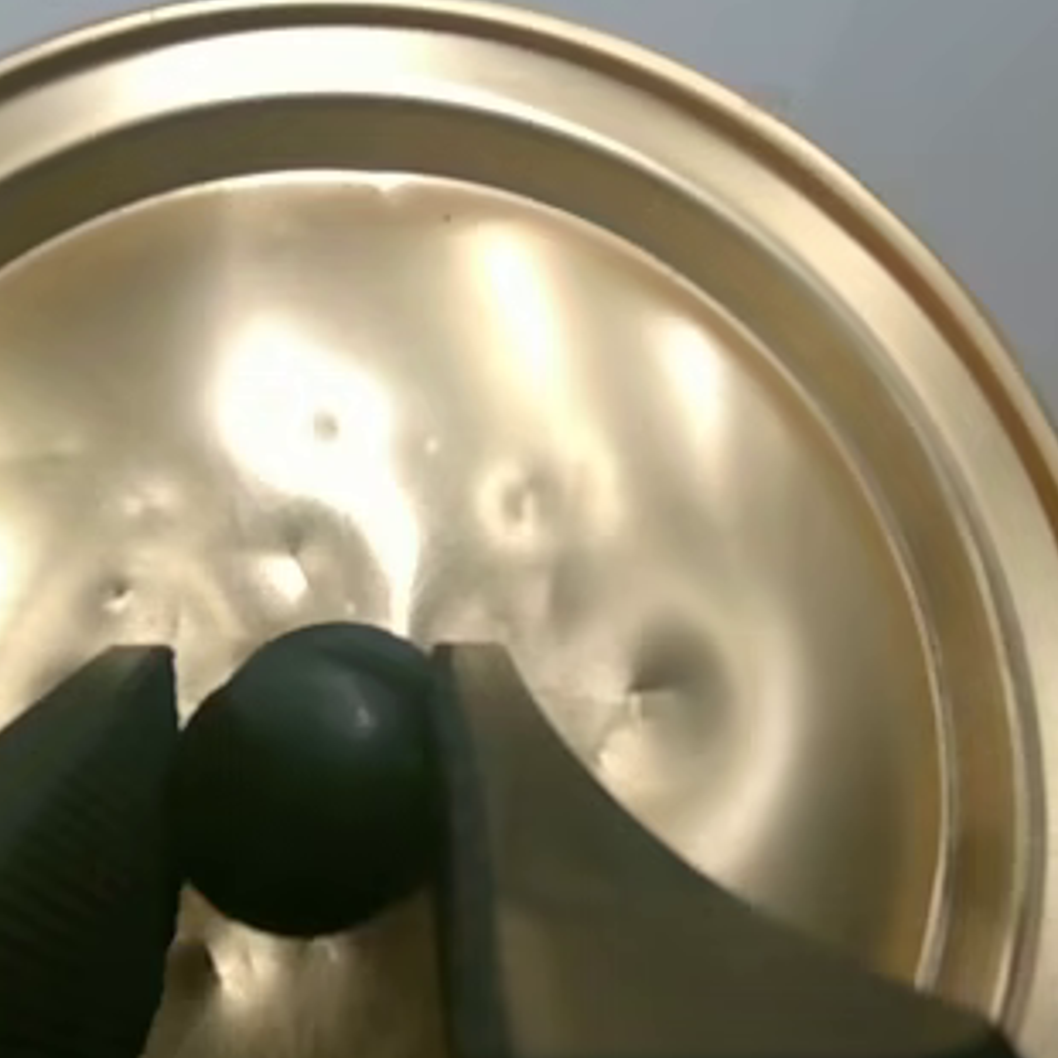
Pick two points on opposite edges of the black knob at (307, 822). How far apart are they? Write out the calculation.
Real size ~ 2.7 cm
Edges: (307, 629), (307, 936)
Size in the image = 936 - 629 = 307 px
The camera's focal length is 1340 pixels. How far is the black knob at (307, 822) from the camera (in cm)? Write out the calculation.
Distance from the camera = focal length * real size / size in the image = 1340 * 2.7 / 307 = 11.8 cm
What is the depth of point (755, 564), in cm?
14.6
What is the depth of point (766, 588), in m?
0.146
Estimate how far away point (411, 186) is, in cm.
15.6
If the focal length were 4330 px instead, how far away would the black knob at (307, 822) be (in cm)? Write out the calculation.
Distance from the camera = focal length * real size / size in the image = 4330 * 2.7 / 307 = 38.1 cm
